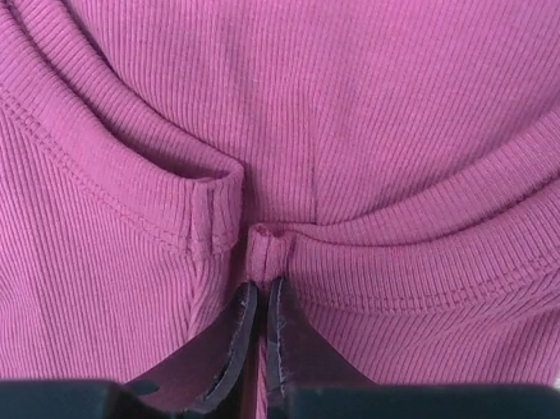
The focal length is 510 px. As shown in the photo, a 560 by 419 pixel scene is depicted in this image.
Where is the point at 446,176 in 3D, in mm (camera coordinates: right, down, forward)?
(46, -9, 140)

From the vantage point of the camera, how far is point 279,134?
0.478 feet

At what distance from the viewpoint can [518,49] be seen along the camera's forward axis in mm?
130

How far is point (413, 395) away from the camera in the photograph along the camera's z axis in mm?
33

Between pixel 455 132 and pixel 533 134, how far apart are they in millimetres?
19

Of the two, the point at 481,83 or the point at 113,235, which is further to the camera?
the point at 113,235

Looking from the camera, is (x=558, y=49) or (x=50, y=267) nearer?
(x=558, y=49)

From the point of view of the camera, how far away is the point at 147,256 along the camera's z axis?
0.156 metres

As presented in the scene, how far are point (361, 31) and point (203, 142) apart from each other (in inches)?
2.12

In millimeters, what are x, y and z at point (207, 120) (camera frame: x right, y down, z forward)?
(-21, -26, 148)

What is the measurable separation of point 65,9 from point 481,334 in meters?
0.152

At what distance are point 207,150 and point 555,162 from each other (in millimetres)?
95

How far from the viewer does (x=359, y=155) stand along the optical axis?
142mm

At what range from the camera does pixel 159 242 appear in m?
0.153

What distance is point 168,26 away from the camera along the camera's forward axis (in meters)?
0.143

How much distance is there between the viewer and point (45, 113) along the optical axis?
0.150 metres

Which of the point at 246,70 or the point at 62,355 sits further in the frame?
the point at 62,355

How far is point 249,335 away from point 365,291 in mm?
52

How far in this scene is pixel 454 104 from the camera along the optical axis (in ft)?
0.443

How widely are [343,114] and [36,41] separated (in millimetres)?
92

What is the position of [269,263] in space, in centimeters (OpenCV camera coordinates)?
(-0.3, 1.6, 14.8)
